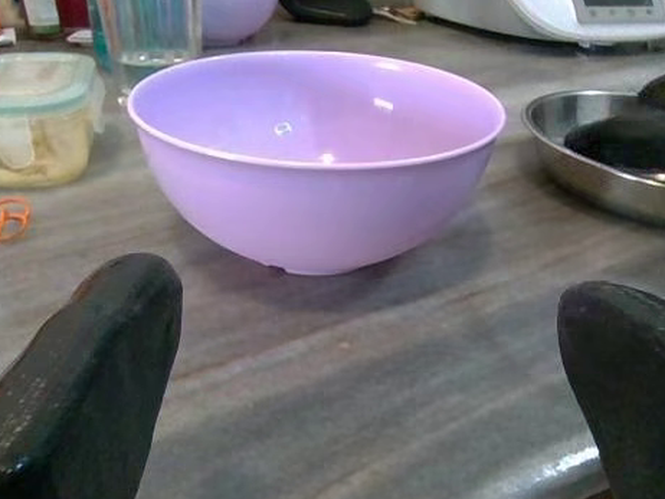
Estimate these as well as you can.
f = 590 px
1. Camera-to-spot at pixel (x=19, y=10) range?
I'd estimate 21.1 inches.
2. closest to cam between the spot at pixel (x=425, y=276) and the spot at pixel (x=206, y=390)?
The spot at pixel (x=206, y=390) is closer.
3. Estimate the camera's range to the spot at pixel (x=433, y=210).
Its depth is about 7.8 inches.
4. Figure out whether the spot at pixel (x=556, y=289) or the spot at pixel (x=111, y=133) is nearer the camera.
The spot at pixel (x=556, y=289) sits closer.
5. Quick one: depth of the spot at pixel (x=379, y=427)?
I'd say 6.3 inches.
6. What's the as-the-crow-flies distance from the spot at pixel (x=379, y=427) to the spot at pixel (x=19, y=10)?
I'd say 21.7 inches.
